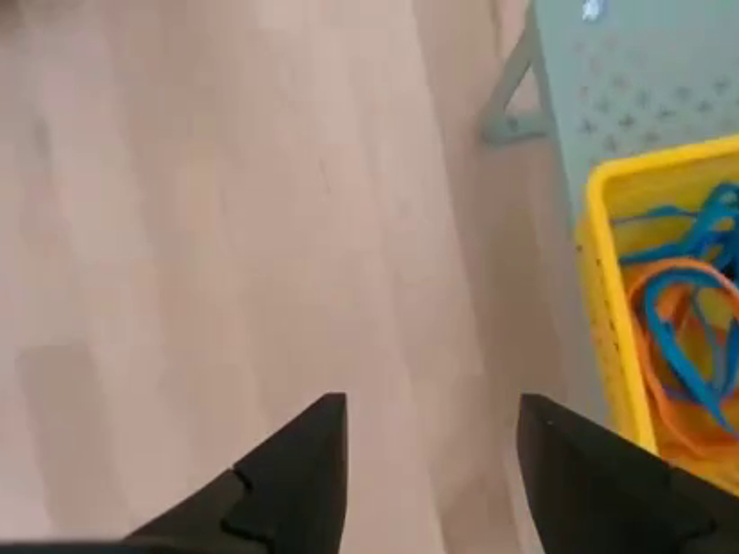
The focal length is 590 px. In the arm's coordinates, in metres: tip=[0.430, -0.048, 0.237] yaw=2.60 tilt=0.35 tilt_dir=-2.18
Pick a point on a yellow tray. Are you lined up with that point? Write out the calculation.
Yellow tray: pixel (603, 308)
Where the gripper would land: (392, 347)
Error right in the image ≈ 0.065 m
Error up in the image ≈ 0.023 m
Image right, in the arm's axes = (cos(yaw), sin(yaw)) = (cos(2.60), sin(2.60)) = (-0.857, 0.516)
Image up, in the arm's axes = (-sin(yaw), cos(yaw)) = (-0.516, -0.857)
Move = error right · image right + error up · image up = 0.065 · (-0.857, 0.516) + 0.023 · (-0.516, -0.857) = (-0.068, 0.014) m
Goal = tip + move = (0.430, -0.048) + (-0.068, 0.014) = (0.362, -0.034) m
Length of the move = √((-0.068)² + 0.014²) = 0.069 m
Lined up (within 0.02 m)? 0.069 ≥ 0.02, so no
